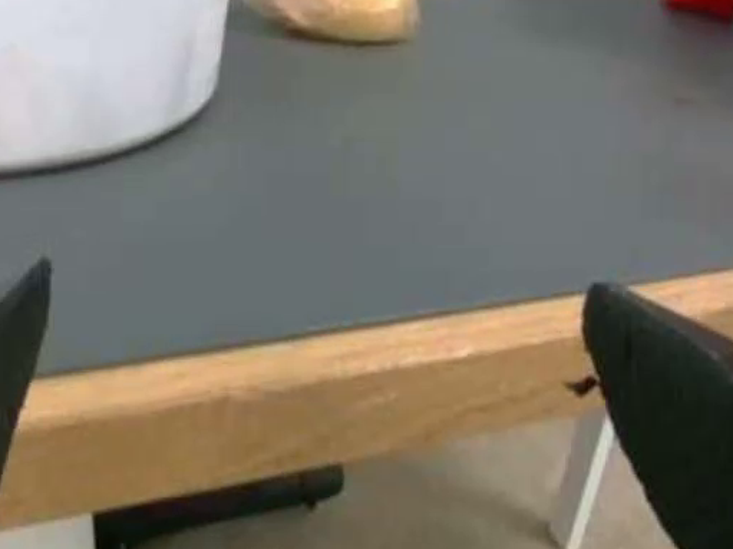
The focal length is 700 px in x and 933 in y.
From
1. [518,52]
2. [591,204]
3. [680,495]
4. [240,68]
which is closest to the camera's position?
[680,495]

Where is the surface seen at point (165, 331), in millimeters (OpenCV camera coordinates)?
(-52, 11, 174)

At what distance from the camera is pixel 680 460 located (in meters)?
0.106

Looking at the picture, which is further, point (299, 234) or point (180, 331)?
point (299, 234)

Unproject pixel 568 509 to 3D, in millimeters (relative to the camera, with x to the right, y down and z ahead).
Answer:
(350, 312, 1281)

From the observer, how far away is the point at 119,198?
0.227 meters

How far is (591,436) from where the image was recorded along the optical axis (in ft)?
4.087

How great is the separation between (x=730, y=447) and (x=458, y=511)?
1.245 m

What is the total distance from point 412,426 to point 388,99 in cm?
17.6

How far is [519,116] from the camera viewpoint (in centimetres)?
33.9

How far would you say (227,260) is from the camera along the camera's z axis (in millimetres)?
205

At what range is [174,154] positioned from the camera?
260 millimetres

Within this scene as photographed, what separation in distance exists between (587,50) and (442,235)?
0.258 meters

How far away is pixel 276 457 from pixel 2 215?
11.0cm

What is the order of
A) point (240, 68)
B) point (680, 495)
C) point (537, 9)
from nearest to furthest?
point (680, 495) < point (240, 68) < point (537, 9)

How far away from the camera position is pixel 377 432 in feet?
0.609

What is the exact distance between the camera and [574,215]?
259 millimetres

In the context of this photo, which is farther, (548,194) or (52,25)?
(548,194)

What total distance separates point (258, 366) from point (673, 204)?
0.179m

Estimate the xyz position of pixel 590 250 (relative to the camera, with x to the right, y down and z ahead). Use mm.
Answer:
(71, -6, 240)

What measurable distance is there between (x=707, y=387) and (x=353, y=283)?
116 mm

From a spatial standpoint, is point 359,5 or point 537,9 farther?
point 537,9

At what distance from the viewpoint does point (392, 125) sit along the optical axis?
31.1 centimetres
